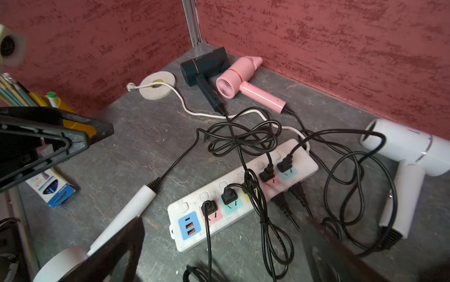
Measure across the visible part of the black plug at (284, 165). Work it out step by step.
Actual span: about 3.3 cm
Edge pixels: (279, 170), (292, 158)
Span in the image = sqrt((292 - 279)^2 + (170 - 158)^2) = 18 px
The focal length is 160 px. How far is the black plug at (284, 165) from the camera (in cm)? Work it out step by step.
Depth = focal length * actual span / span in the image = 160 * 3.3 / 18 = 29.3 cm
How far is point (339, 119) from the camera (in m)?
0.406
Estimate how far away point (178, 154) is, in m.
0.396
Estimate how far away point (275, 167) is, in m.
0.321
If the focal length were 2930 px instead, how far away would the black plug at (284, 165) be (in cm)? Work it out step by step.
Depth = focal length * actual span / span in the image = 2930 * 3.3 / 18 = 537.2 cm
